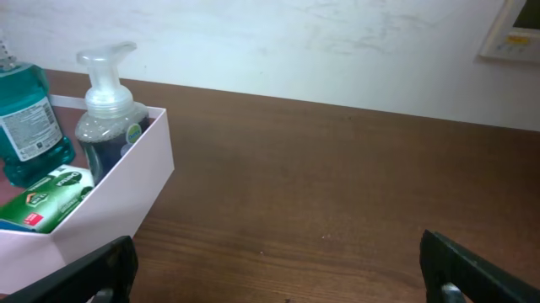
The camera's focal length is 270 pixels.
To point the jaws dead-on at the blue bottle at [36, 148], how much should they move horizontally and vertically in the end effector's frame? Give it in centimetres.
Left: 26.6 centimeters / down: 5.5 centimeters
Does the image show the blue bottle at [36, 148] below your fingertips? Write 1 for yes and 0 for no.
0
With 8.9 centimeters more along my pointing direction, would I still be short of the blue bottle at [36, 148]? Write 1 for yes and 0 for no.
1
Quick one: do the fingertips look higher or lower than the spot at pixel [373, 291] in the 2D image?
Higher
